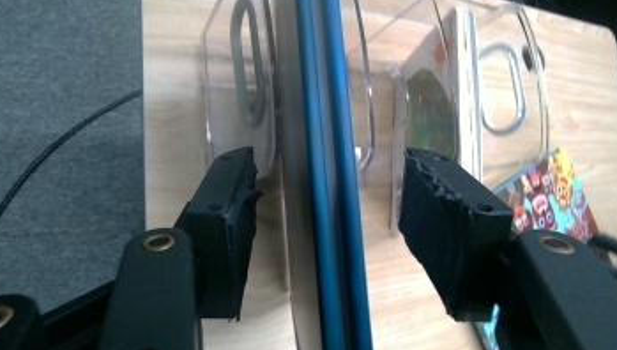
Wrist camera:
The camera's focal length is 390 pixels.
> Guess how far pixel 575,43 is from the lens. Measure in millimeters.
~649 millimetres.
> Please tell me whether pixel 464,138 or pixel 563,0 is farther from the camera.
Pixel 563,0.
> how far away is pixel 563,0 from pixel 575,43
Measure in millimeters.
~1153 millimetres.
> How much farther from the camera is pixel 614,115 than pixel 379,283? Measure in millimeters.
~277 millimetres.
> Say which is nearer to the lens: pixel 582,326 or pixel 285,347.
Pixel 582,326.
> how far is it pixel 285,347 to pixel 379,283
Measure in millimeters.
~115 millimetres.
